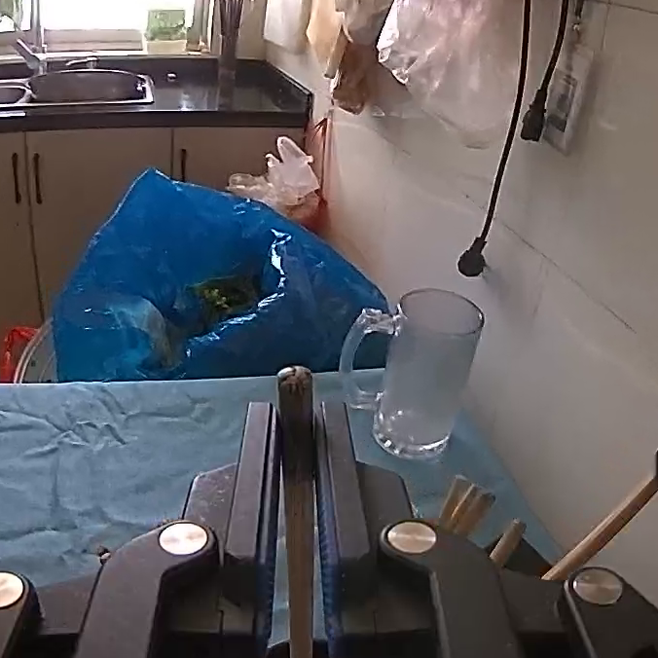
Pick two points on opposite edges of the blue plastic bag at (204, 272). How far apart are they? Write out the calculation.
True size ≈ 41.3 cm
Endpoints: (68, 277), (358, 268)
Size in the image = sqrt((358 - 68)^2 + (277 - 268)^2) = 290 px
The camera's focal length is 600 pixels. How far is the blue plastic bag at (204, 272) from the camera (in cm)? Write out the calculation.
Distance from the camera = focal length * true size / size in the image = 600 * 41.3 / 290 = 85.4 cm
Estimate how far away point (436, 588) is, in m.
0.069
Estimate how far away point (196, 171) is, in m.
1.490
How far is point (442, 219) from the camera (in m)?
0.885
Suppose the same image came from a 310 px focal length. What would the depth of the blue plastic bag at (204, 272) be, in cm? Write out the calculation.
Distance from the camera = focal length * true size / size in the image = 310 * 41.3 / 290 = 44.1 cm
